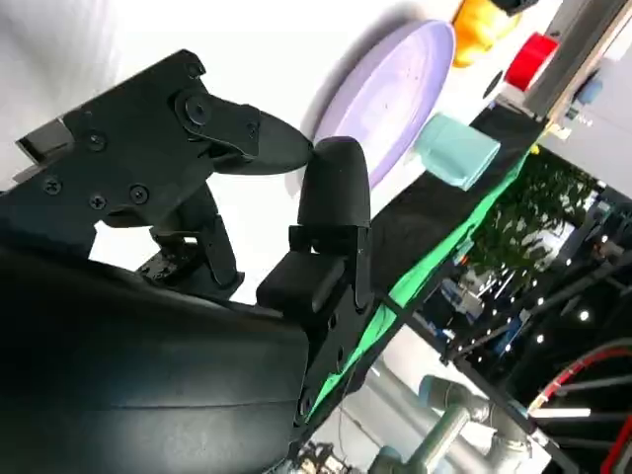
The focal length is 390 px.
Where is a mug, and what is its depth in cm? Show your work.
Position in the image: (454, 148)
Endpoints: (439, 178), (468, 126)
Apparent size = √((468 − 439)² + (178 − 126)²) = 60 px
Actual size ≈ 7.9 cm
Depth = focal length × actual size / apparent size = 390 × 7.9 / 60 = 51.4 cm
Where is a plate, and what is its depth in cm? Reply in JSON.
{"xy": [385, 94], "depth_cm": 35.4}
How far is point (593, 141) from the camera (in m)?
2.187
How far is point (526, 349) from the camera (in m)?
4.830
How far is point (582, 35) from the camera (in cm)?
178.2
